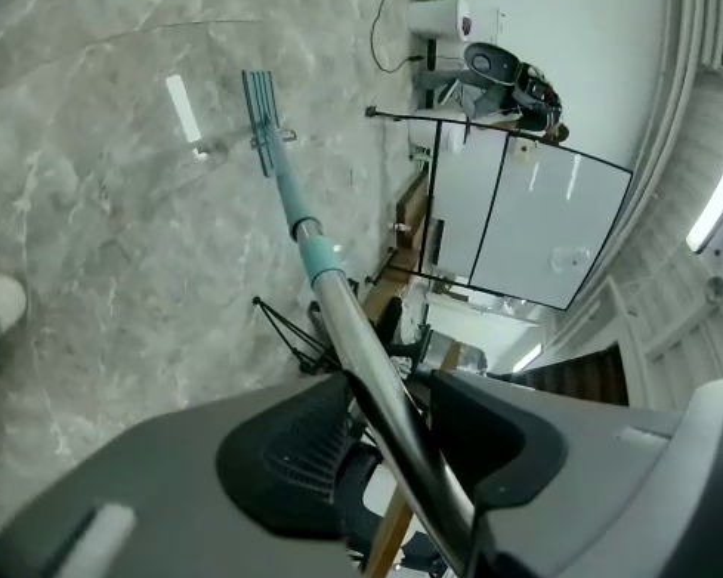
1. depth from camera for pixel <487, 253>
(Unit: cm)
153.7 cm
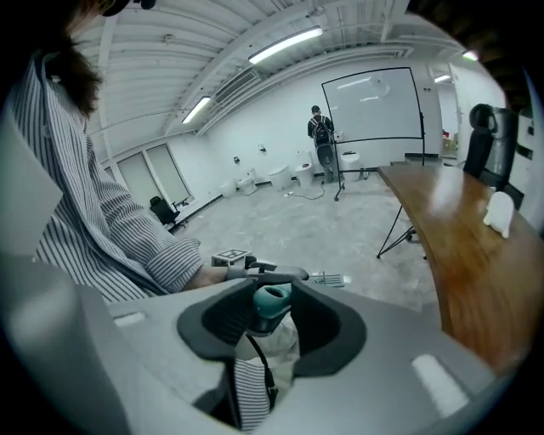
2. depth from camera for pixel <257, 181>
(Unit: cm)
426.6 cm
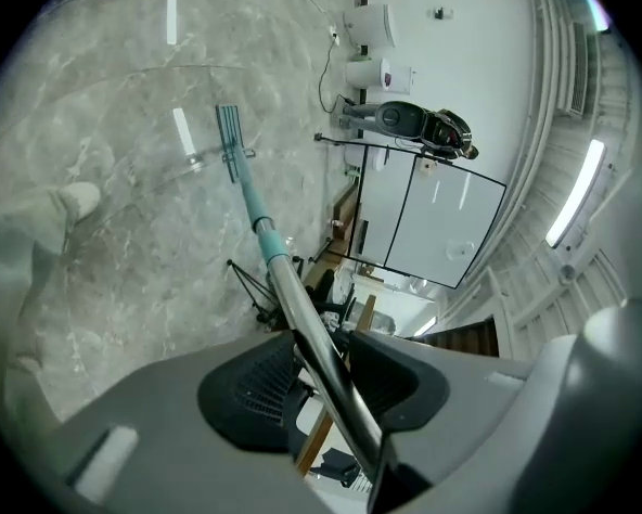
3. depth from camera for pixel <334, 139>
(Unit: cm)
153.3 cm
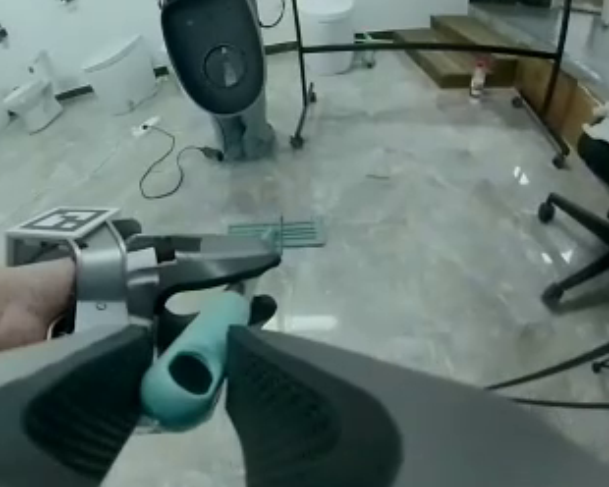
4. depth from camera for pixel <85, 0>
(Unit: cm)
161.5 cm
